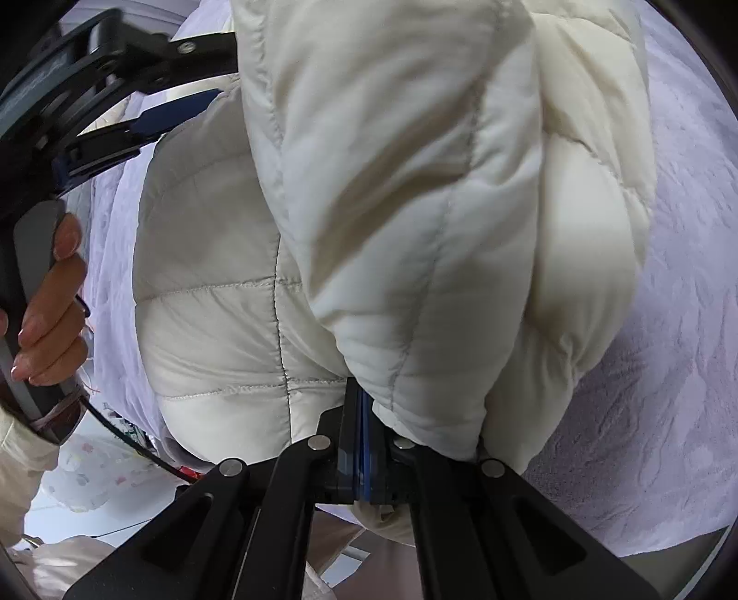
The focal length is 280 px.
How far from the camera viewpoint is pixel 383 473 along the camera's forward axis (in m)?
0.07

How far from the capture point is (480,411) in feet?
0.23

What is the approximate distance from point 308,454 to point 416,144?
0.272ft

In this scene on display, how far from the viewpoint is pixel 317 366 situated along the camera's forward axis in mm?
125

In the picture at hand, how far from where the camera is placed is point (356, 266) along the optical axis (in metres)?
0.07

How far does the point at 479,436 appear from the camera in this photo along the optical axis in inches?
2.98

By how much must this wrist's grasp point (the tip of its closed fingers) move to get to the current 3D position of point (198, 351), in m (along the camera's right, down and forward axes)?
(-0.092, -0.017, 0.010)

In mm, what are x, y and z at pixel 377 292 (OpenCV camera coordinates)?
(4, -5, 65)

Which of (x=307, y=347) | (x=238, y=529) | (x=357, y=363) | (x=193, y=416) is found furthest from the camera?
(x=193, y=416)

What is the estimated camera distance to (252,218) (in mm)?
127

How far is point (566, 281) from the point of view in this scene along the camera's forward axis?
5.9cm

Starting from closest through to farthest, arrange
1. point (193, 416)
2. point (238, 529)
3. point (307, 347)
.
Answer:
1. point (238, 529)
2. point (307, 347)
3. point (193, 416)

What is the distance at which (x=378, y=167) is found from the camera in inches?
2.17

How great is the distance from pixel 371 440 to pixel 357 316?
3.9cm

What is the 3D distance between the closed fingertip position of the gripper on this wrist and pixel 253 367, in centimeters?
5.5

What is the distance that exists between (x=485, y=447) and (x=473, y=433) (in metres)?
0.01

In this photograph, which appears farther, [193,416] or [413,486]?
[193,416]

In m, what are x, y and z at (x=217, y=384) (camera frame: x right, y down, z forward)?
(-0.079, 0.038, 0.140)

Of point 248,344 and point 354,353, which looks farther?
point 248,344

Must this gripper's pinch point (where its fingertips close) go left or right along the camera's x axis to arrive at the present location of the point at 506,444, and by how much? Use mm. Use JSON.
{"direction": "right", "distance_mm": 44}

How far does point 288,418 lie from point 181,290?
0.322 feet

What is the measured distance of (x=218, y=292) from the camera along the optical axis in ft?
0.44

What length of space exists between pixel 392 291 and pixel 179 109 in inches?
6.71

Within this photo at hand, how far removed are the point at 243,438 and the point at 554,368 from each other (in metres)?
0.15

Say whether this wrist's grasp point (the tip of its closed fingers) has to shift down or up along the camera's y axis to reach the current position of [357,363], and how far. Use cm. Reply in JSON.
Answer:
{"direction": "up", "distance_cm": 2.3}

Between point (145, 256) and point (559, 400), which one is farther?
point (145, 256)

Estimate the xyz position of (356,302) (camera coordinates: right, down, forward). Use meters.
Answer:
(-0.001, -0.003, 0.068)
